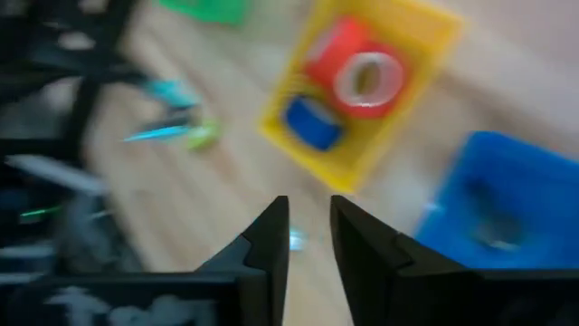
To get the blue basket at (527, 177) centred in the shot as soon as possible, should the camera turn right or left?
right
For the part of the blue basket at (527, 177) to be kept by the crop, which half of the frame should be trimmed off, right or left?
left
